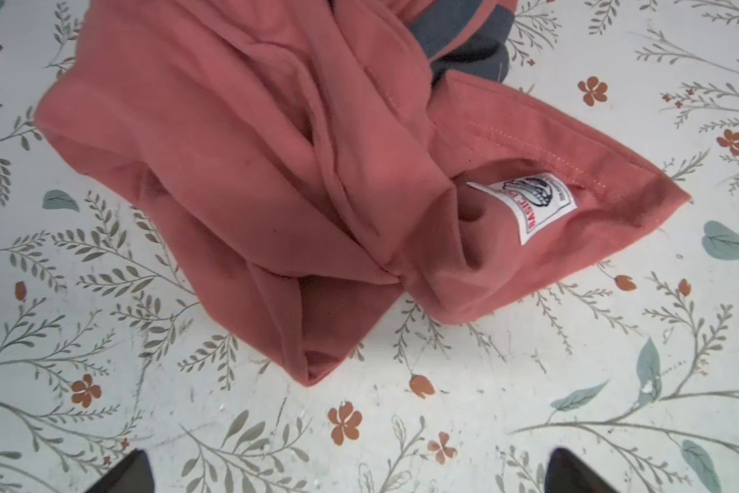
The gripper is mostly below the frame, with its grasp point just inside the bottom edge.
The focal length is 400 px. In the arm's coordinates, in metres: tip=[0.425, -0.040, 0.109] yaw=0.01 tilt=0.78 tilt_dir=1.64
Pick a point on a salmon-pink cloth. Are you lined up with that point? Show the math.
Salmon-pink cloth: at (247, 103)
Spot straight below the gripper: (355, 430)
Error right in the picture ~ -0.041 m
Error up in the picture ~ 0.122 m
Picture right, in the arm's axes = (cos(yaw), sin(yaw)) = (cos(0.01), sin(0.01)) = (1.000, 0.010)
Picture up, in the arm's axes = (-sin(yaw), cos(yaw)) = (-0.010, 1.000)
Move = error right * picture right + error up * picture up = -0.041 * (1.000, 0.010) + 0.122 * (-0.010, 1.000) = (-0.042, 0.122) m
Goal = tip + move = (0.425, -0.040) + (-0.042, 0.122) = (0.383, 0.082) m
Length of the move = sqrt((-0.042)**2 + 0.122**2) = 0.129 m
Lined up (within 0.02 m)? 0.129 >= 0.02, so no
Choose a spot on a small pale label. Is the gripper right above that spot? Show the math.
Small pale label: at (536, 198)
Spot straight below the gripper: (355, 430)
Error right in the picture ~ 0.082 m
Error up in the picture ~ 0.089 m
Picture right, in the arm's axes = (cos(yaw), sin(yaw)) = (cos(0.01), sin(0.01)) = (1.000, 0.010)
Picture up, in the arm's axes = (-sin(yaw), cos(yaw)) = (-0.010, 1.000)
Move = error right * picture right + error up * picture up = 0.082 * (1.000, 0.010) + 0.089 * (-0.010, 1.000) = (0.081, 0.090) m
Goal = tip + move = (0.425, -0.040) + (0.081, 0.090) = (0.506, 0.050) m
Length of the move = sqrt(0.081**2 + 0.090**2) = 0.121 m
Lined up (within 0.02 m)? 0.121 >= 0.02, so no
